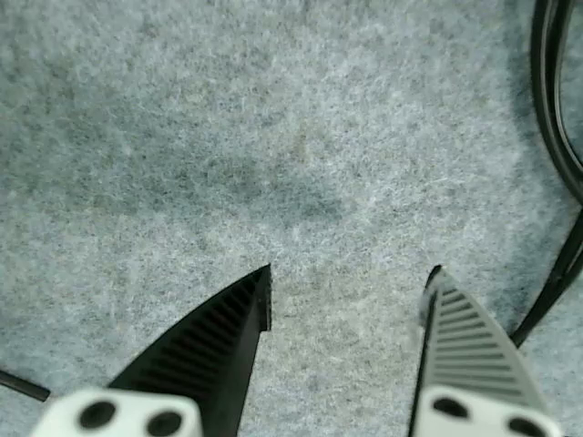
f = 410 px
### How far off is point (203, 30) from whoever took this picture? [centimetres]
Looking through the camera, point (203, 30) is about 11.3 cm away.

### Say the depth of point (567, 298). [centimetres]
Point (567, 298) is at a depth of 16.1 cm.

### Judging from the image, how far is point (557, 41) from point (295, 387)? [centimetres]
Going straight from point (557, 41) to point (295, 387) covers 16.0 cm.

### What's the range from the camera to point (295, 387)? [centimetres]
The range from the camera to point (295, 387) is 18.5 cm.

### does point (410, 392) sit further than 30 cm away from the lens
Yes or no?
No.

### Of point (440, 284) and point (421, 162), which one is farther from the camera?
Out of point (421, 162) and point (440, 284), the one further from the camera is point (421, 162).

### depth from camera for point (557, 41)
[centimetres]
Point (557, 41) has a depth from the camera of 11.1 cm.

